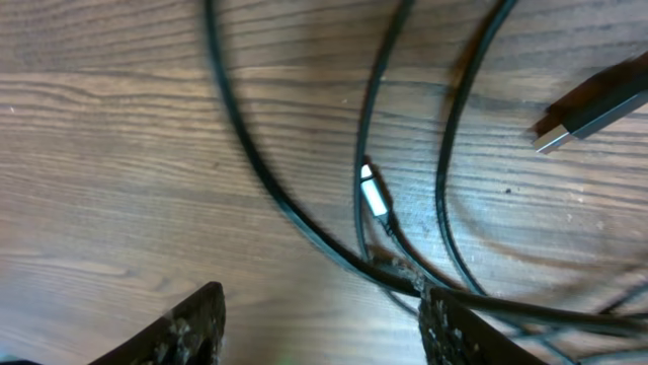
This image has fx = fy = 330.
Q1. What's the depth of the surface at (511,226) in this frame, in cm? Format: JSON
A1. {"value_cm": 15.8}

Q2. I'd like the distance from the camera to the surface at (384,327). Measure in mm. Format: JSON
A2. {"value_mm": 226}

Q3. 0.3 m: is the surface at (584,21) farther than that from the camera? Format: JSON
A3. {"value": false}

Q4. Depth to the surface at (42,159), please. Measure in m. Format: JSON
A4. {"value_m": 0.228}

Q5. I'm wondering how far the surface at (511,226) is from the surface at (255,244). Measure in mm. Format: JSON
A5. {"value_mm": 148}

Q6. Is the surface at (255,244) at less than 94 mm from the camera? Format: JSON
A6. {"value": false}

